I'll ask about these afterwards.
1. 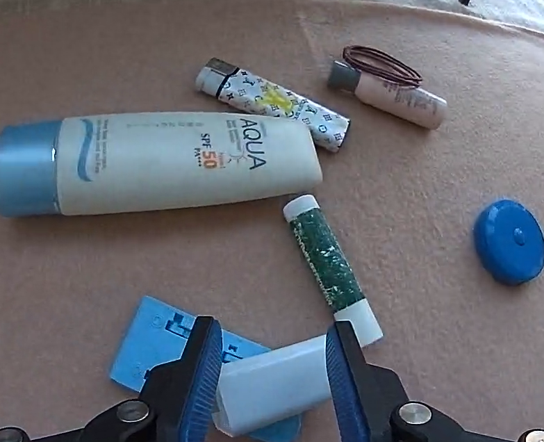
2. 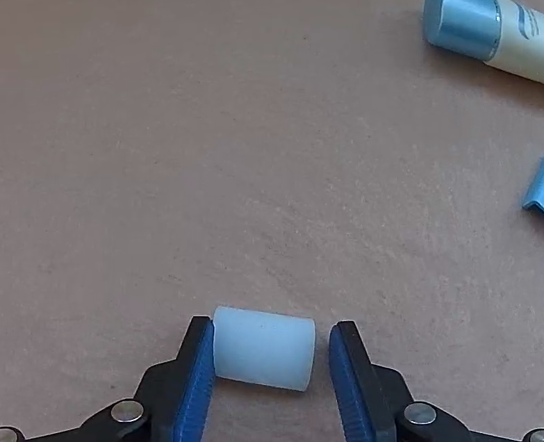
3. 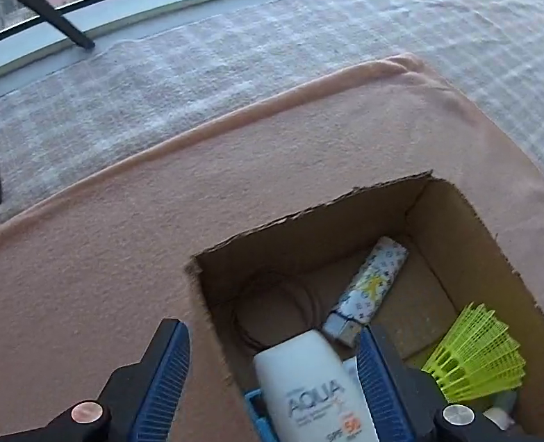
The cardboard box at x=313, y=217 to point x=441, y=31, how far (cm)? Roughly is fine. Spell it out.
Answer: Thirty-nine centimetres
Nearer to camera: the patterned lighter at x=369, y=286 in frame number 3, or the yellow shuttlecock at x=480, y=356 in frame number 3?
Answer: The yellow shuttlecock
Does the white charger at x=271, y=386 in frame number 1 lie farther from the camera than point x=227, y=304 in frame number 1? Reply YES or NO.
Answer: NO
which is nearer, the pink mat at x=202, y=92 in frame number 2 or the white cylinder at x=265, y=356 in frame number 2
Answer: The white cylinder
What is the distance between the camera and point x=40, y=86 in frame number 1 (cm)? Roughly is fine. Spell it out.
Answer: Twenty centimetres
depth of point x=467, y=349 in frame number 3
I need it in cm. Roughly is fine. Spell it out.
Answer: Twenty-one centimetres
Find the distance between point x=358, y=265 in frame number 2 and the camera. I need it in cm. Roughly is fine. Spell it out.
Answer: Fifteen centimetres
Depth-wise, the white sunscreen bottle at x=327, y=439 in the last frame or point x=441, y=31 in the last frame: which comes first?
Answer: The white sunscreen bottle at x=327, y=439 in the last frame
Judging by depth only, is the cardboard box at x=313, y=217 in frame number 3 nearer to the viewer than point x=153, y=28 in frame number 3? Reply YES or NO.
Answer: YES
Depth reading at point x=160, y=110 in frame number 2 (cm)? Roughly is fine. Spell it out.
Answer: Seventeen centimetres
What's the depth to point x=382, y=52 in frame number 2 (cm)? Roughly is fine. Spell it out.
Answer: Nineteen centimetres
